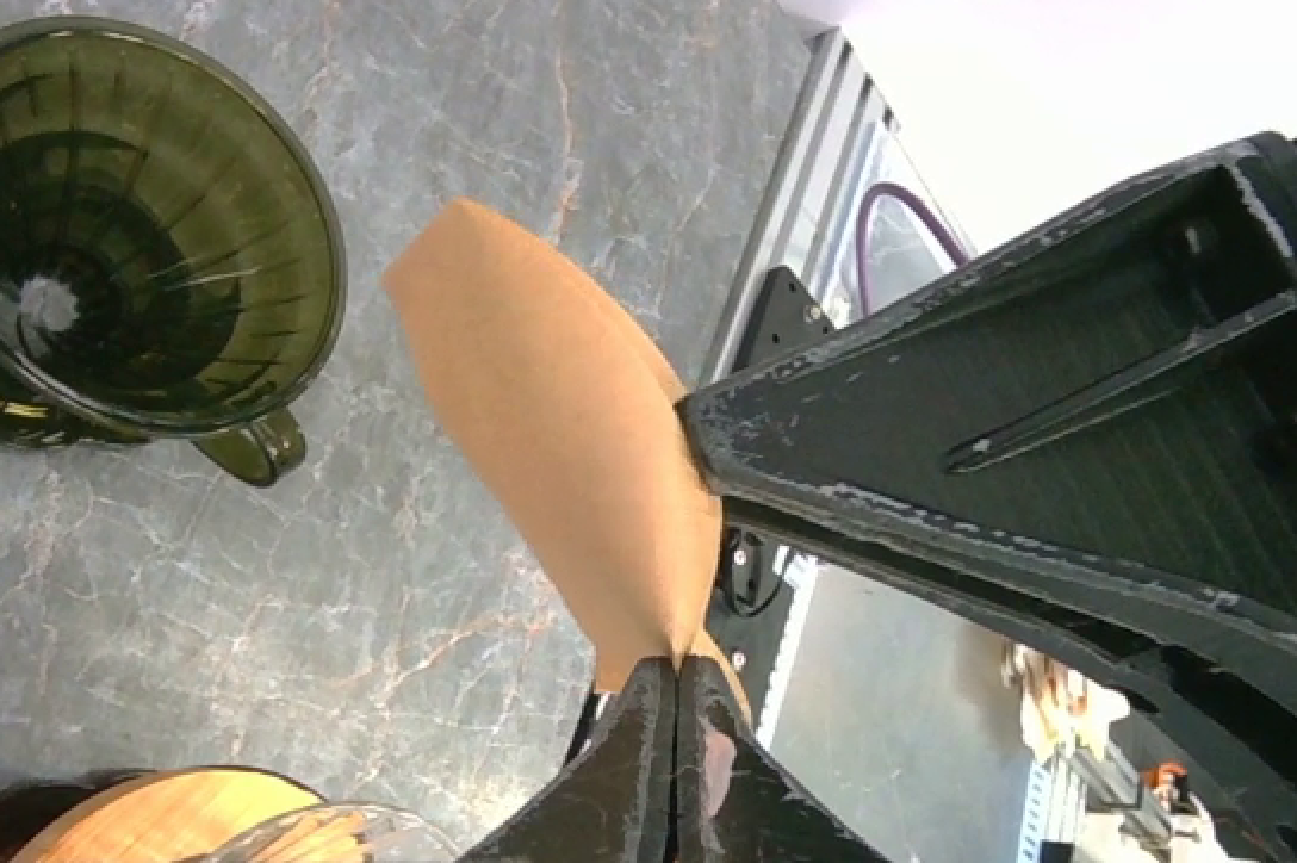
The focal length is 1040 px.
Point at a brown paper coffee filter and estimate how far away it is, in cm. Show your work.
Location: (549, 382)
Opposite edges: (489, 487), (675, 376)
Span in pixels = √((675 - 489)² + (487 - 376)²) = 217 px
Actual span ≈ 3.2 cm
Distance = focal length · actual span / span in pixels = 1040 · 3.2 / 217 = 15.3 cm
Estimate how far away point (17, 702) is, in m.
0.300
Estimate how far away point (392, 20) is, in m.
0.421
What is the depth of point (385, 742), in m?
0.392
